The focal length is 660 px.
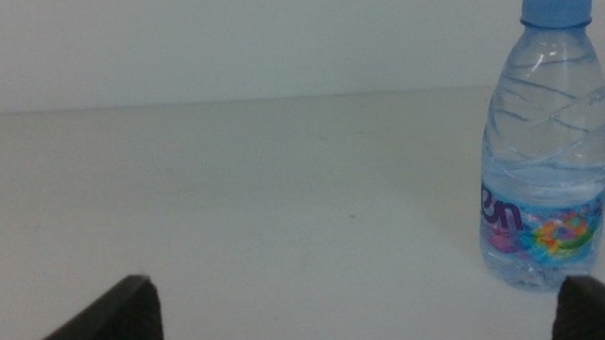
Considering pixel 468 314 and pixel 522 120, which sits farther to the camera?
pixel 468 314

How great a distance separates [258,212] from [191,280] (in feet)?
0.269

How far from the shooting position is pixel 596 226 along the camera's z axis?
1.173 ft

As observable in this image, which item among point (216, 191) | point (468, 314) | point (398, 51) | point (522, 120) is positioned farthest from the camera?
point (398, 51)

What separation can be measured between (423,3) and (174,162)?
266 mm

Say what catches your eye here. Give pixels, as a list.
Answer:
- water bottle (550, 140)

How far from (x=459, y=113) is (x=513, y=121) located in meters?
0.265

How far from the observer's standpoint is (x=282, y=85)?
65.2 cm

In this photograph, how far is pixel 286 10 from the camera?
2.004 feet

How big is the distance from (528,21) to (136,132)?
40.7 cm

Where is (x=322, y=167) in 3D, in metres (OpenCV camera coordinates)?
(0.016, -0.002, 0.531)

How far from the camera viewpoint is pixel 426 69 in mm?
632

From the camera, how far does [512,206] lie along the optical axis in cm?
35.1

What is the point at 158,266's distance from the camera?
0.436 meters

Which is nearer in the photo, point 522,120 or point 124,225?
point 522,120

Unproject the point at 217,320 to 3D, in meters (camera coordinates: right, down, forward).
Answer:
(-0.048, 0.086, 0.385)

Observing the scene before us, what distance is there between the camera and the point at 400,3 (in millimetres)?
599

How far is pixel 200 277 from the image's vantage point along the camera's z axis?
0.422 m
